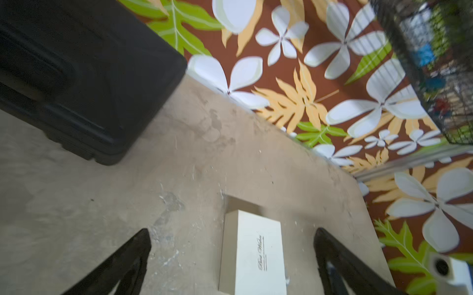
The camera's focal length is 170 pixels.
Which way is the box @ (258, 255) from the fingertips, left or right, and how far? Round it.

Right by 3 cm.

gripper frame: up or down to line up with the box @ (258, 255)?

Down.

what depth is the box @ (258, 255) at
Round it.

23 cm.

